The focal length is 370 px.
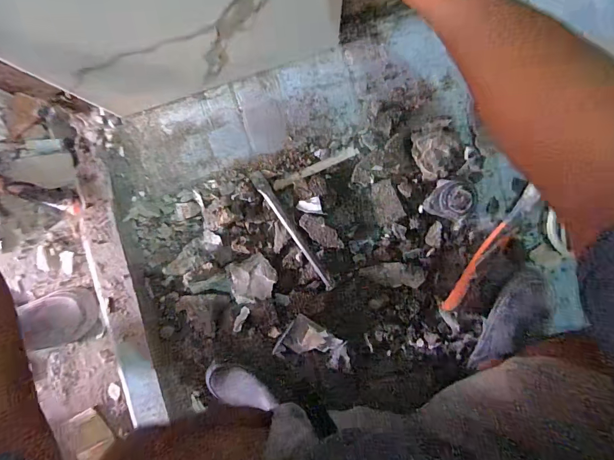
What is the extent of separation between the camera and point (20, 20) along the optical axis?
0.391 m

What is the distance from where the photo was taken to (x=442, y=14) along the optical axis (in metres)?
0.295

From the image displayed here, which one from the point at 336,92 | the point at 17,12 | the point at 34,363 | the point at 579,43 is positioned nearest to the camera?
the point at 579,43

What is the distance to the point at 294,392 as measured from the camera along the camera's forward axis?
66.8cm

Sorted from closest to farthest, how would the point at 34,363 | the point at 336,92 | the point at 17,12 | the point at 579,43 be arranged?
the point at 579,43 < the point at 17,12 < the point at 336,92 < the point at 34,363

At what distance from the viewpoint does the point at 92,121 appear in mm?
674

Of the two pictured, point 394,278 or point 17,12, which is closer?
point 17,12

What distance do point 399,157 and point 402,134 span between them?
0.040 m

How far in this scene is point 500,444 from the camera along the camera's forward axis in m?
0.384

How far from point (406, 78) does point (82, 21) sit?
1.591 ft

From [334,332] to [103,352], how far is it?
50.7 centimetres

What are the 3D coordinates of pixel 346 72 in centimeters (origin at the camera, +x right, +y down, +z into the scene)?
(6.8, -27.0, 64.2)

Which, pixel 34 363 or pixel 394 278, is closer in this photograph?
pixel 394 278

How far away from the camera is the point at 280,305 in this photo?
2.217 feet

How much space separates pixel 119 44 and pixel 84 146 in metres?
0.258

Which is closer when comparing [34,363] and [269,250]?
[269,250]

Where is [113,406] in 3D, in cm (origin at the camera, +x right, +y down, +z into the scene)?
(-42.0, 38.3, 79.4)

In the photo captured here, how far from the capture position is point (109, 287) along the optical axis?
2.096 feet

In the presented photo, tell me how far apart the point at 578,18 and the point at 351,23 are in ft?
1.187

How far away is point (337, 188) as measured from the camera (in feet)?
2.132

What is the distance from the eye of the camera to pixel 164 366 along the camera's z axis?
67.3cm

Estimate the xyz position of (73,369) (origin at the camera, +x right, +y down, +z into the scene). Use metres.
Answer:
(-0.508, 0.304, 0.792)

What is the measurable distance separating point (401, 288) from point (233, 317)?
0.304 meters
